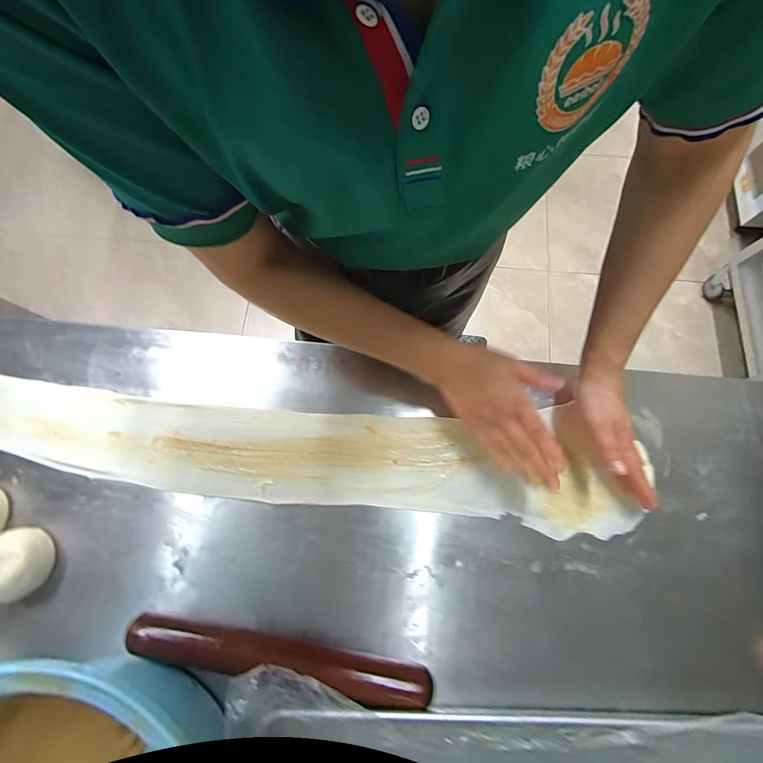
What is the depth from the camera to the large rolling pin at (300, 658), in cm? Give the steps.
Edge pixels: (128, 629), (432, 693)
True span across the line of sight ~ 33.3 cm
Span in pixels = sqrt((432 - 128)**2 + (693 - 629)**2) = 311 px
Focal length ~ 350 px
Distance from the camera = focal length * true span / span in pixels = 350 * 33.3 / 311 = 37.5 cm
